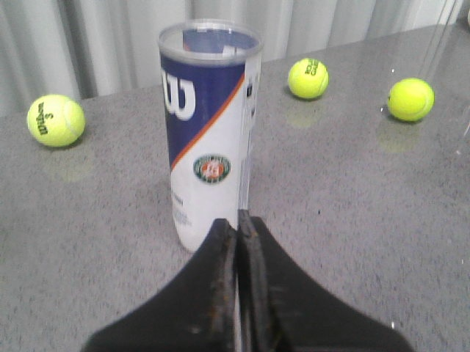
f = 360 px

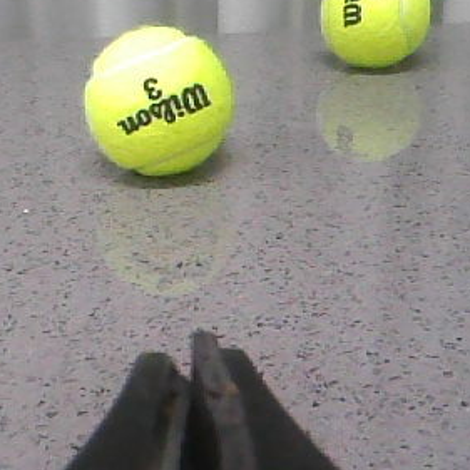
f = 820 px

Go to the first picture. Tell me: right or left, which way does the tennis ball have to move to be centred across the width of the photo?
left
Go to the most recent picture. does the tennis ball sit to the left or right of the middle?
left
